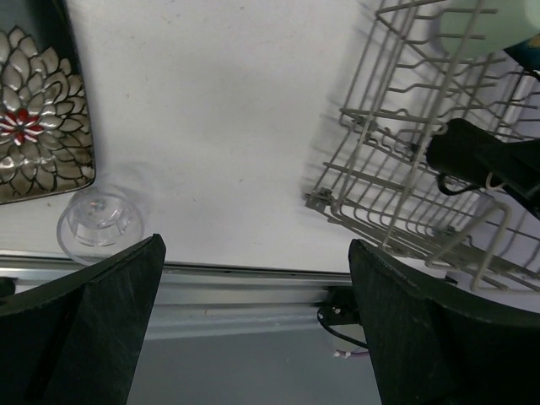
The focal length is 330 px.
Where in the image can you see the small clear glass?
(95,221)

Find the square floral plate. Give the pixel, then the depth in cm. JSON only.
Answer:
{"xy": [38, 143], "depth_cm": 27.4}

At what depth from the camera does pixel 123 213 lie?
1.106 feet

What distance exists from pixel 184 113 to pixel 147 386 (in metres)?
0.34

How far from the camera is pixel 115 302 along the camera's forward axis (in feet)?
0.34

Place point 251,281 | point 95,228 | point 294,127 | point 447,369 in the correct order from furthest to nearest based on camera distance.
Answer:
point 251,281 > point 294,127 > point 95,228 > point 447,369

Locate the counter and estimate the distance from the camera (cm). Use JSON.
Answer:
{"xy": [229, 126], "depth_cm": 36.3}

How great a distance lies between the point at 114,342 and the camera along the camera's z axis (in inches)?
4.05

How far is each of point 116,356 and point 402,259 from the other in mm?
592

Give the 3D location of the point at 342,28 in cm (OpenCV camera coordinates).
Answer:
(8.7, -21.0, 39.0)

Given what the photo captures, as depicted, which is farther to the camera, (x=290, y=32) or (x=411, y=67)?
(x=411, y=67)

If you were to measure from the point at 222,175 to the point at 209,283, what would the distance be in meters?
0.14

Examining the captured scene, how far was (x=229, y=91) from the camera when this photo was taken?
35.1 centimetres

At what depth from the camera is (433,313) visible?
0.240ft

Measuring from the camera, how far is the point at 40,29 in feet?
0.82

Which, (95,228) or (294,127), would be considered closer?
(95,228)

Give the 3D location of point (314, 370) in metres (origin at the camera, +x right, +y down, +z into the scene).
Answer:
(0.081, 0.294, 0.581)

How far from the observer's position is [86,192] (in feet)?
1.01

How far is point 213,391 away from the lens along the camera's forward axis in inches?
18.82

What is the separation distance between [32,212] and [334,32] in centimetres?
37.1
